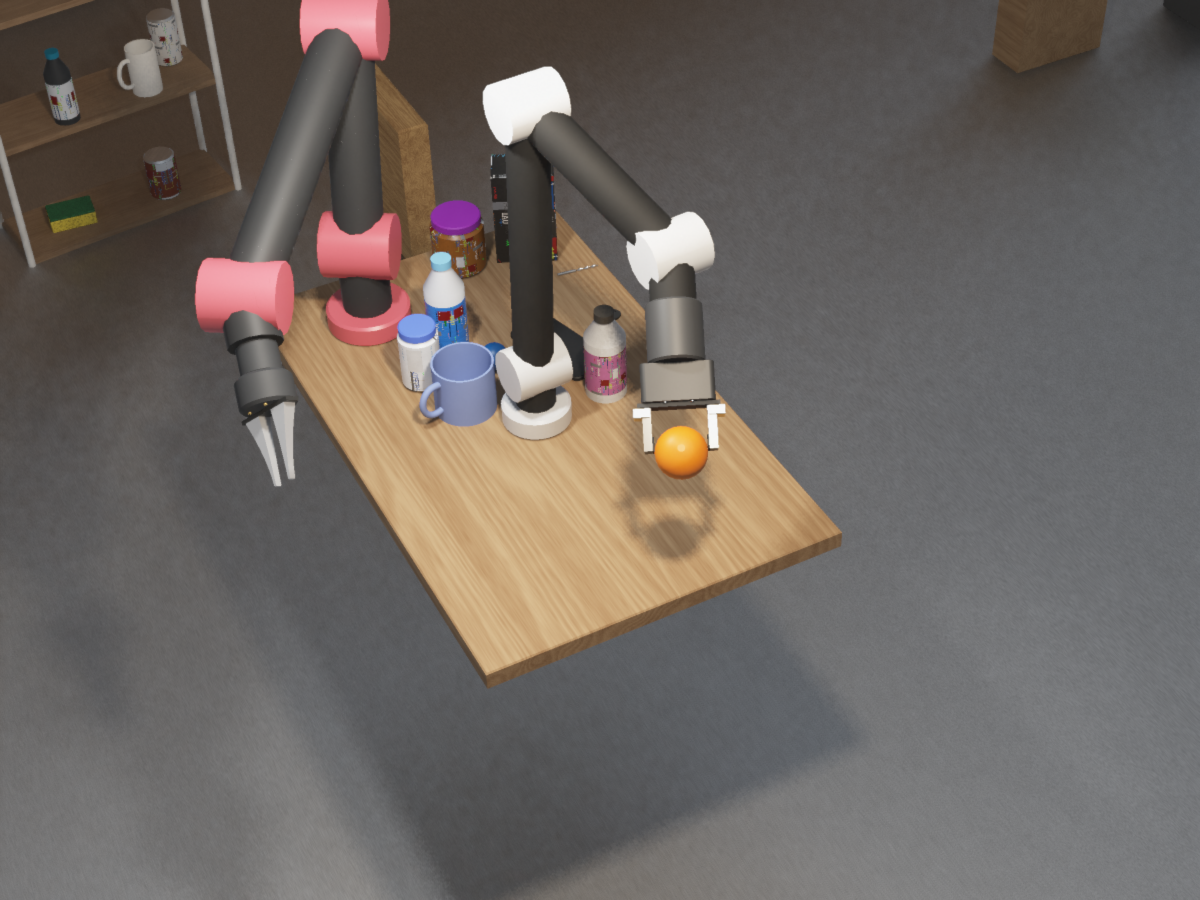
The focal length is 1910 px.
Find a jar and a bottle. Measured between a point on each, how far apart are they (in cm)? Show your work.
Jar: at (459, 236), depth: about 298.2 cm
Bottle: at (446, 301), depth: about 280.9 cm
Offset in the image plane: about 11.5 cm
Depth offset = 298.2 - 280.9 = 17.3 cm
Total distance = sqrt(offset in the image plane^2 + depth offset^2) = sqrt(11.5^2 + 17.3^2) = 20.8 cm
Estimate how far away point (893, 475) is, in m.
3.848
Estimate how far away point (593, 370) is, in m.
2.767
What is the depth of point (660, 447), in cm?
235.1
